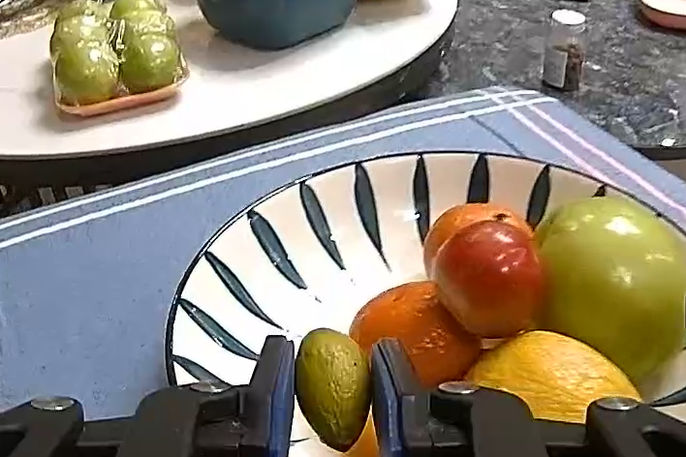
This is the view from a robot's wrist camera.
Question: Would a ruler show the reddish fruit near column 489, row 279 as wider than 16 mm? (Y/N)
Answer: Y.

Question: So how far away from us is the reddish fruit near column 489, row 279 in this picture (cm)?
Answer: The camera is 18.7 cm from the reddish fruit near column 489, row 279.

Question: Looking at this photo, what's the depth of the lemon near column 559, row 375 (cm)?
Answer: It's 17.0 cm away.

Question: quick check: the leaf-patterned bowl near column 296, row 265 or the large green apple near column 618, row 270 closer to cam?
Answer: The nearer one is the large green apple.

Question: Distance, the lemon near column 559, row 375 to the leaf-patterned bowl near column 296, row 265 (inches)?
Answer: They're about 4.7 in apart.

